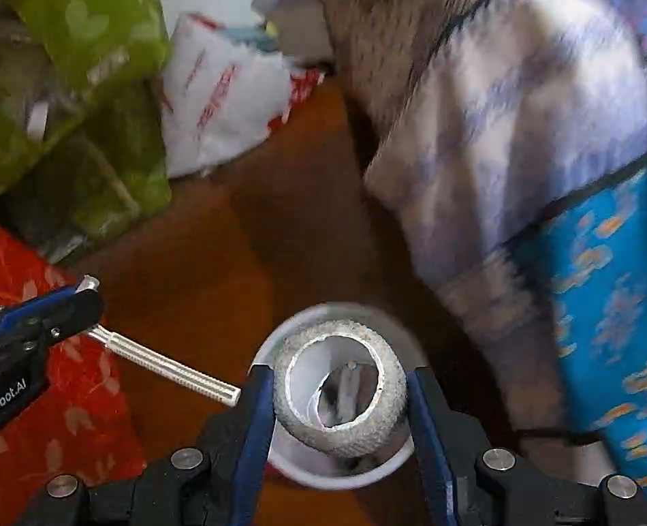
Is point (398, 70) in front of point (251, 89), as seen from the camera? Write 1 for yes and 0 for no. 1
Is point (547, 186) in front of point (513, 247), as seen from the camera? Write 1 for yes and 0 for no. 1
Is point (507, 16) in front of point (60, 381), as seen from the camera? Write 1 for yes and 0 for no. 1
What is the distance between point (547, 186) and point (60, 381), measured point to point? roughly 59.6 cm
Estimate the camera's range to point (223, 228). roughly 75.2 cm
